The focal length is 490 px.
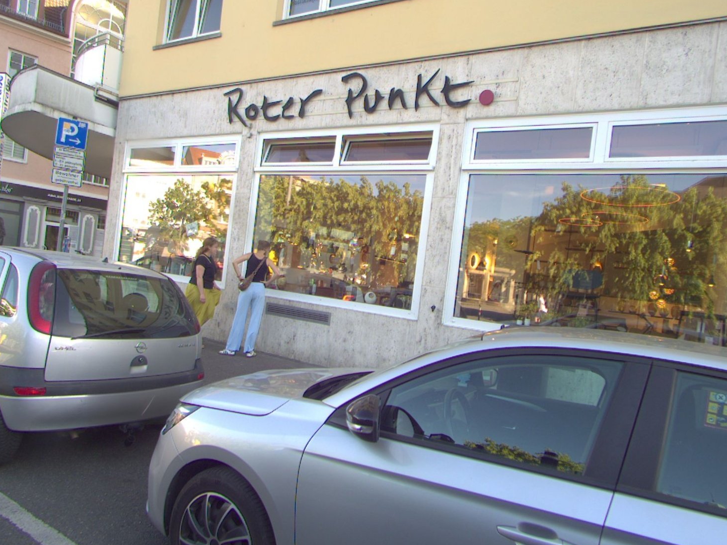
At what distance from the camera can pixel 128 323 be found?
11.8ft

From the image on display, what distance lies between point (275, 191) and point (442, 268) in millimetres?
3626

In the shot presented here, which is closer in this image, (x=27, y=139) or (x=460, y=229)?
(x=460, y=229)

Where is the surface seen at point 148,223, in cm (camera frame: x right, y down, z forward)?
(-471, -104, 1067)

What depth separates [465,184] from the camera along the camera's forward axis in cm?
643

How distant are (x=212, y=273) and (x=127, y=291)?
13.2ft

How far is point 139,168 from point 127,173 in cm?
40

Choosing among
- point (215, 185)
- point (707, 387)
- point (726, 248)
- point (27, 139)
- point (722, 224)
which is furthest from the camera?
point (215, 185)

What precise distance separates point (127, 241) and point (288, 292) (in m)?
4.40

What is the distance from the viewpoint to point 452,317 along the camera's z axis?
6.40m

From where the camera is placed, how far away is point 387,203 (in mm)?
12255

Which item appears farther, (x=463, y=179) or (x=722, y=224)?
(x=722, y=224)

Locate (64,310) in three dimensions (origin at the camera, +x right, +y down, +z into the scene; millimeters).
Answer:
(-2024, 253, 3284)

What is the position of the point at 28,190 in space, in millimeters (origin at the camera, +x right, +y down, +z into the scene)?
(-16282, -3841, 23664)

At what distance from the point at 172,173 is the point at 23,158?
64.3ft

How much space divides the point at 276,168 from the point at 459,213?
321 centimetres

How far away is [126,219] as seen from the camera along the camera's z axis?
10.2 metres

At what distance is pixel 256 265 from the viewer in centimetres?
741

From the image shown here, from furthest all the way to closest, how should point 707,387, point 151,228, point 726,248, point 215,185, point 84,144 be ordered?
point 215,185, point 151,228, point 726,248, point 84,144, point 707,387

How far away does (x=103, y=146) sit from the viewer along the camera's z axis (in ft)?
36.6

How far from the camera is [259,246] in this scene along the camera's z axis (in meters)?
7.50

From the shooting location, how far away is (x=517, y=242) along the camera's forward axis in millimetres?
11319

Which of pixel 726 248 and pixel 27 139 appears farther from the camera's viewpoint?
pixel 27 139
